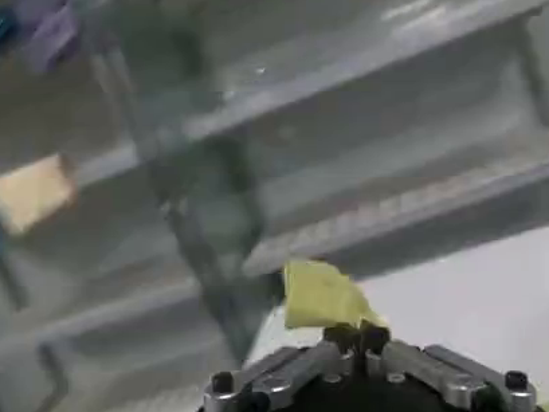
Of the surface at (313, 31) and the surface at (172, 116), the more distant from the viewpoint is the surface at (313, 31).
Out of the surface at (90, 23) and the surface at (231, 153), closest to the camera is the surface at (90, 23).
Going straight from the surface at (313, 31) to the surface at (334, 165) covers 0.41 metres.
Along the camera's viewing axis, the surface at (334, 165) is 1.40 metres out.
